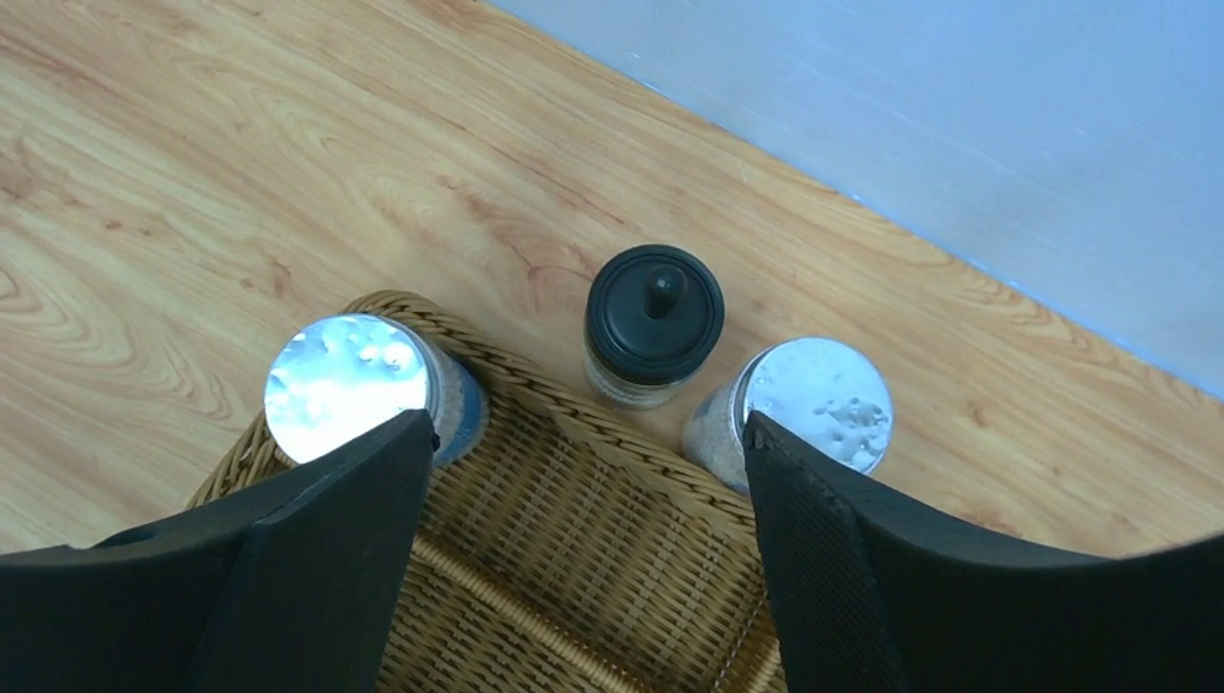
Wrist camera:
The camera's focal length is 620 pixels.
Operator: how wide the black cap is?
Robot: 2.4 inches wide.
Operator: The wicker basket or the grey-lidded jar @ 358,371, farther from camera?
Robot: the wicker basket
